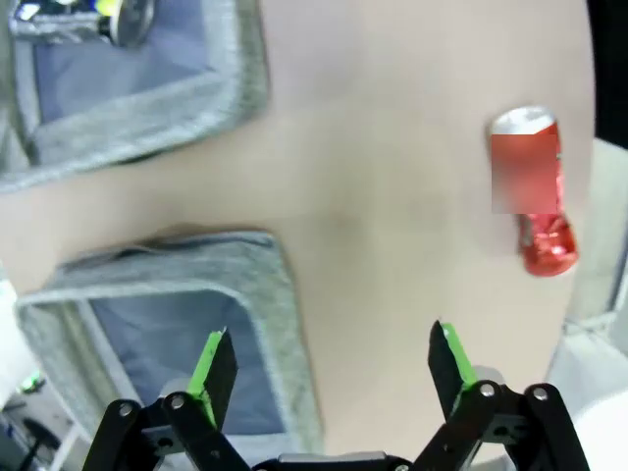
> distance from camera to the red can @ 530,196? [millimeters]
About 213 mm from the camera.
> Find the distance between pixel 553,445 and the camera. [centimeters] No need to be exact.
The depth is 6 cm.
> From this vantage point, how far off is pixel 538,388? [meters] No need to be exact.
It's roughly 0.08 m from the lens.
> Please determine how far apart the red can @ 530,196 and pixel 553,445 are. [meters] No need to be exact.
They're about 0.19 m apart.
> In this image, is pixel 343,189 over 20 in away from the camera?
no
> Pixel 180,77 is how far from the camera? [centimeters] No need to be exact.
Depth: 22 cm.
